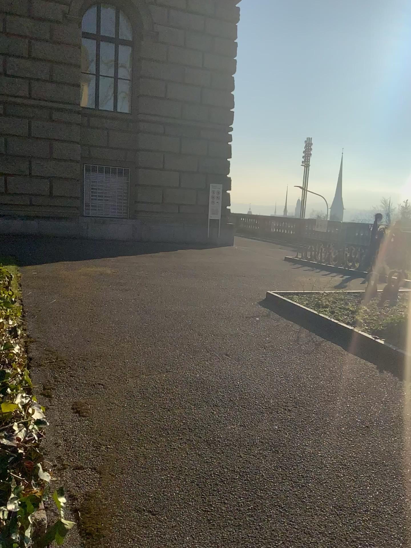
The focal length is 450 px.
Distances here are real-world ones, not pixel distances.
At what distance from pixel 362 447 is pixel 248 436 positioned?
0.67 metres

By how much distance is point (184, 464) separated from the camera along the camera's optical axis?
2.38 m

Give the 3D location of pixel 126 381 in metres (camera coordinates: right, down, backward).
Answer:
(-0.57, 0.83, -3.33)

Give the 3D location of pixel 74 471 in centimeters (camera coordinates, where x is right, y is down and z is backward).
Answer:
(-65, 102, -229)

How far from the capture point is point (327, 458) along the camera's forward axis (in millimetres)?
2539

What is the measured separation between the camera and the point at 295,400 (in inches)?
127

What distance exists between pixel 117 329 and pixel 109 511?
8.39 feet

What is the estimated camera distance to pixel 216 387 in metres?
3.34

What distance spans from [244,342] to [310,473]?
2.08m

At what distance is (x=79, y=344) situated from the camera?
3.99 metres

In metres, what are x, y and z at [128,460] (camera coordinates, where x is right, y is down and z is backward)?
(-0.40, 1.01, -2.39)

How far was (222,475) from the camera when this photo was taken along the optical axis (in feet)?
7.60

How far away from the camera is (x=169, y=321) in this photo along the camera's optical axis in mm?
4938

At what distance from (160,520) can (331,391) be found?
72.4 inches

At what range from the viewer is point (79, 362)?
3607 millimetres

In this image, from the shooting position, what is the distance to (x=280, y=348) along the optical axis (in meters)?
4.30

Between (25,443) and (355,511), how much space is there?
1.79m
